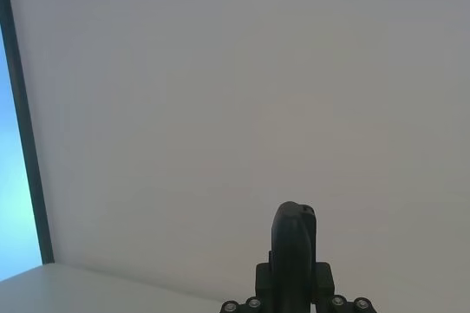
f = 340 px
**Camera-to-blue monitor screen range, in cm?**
Looks like 75.0 centimeters.

